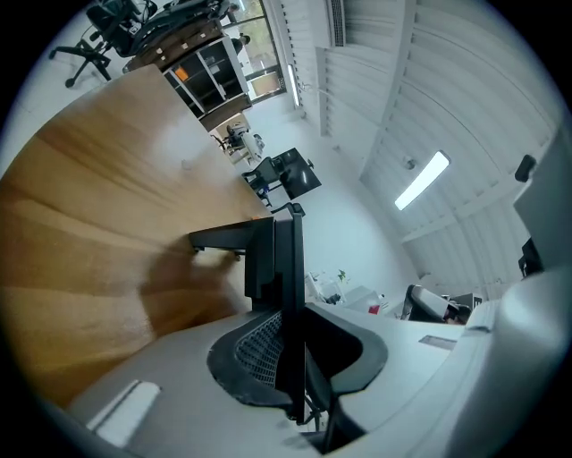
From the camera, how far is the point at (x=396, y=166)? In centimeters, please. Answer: 168.4 centimeters
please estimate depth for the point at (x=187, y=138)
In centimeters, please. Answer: 17.0 centimeters
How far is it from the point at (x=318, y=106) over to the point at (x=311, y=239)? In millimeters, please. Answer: 2945 millimeters
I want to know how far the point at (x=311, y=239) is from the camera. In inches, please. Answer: 93.3 inches
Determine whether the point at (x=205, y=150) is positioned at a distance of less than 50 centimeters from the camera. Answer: Yes
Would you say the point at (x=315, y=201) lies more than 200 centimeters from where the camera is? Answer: Yes
